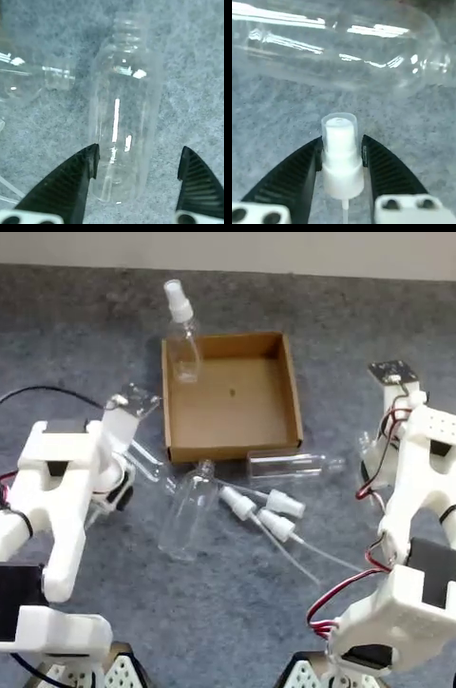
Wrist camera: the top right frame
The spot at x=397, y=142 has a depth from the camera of 14cm.
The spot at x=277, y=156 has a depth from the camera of 14cm.
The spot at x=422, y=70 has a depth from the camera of 12cm.
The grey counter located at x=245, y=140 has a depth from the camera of 14cm.
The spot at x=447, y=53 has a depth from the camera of 12cm.
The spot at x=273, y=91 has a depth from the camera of 13cm.
